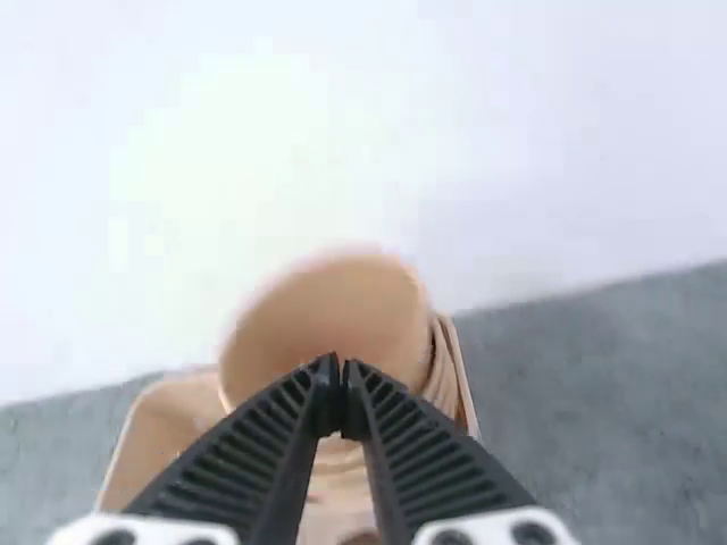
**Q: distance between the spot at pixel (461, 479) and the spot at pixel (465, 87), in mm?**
262

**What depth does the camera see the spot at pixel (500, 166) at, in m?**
0.345

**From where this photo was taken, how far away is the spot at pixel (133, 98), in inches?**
11.9

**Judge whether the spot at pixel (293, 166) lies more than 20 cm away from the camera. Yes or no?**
yes

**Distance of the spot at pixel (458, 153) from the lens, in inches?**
13.2

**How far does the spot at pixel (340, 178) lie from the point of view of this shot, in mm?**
346

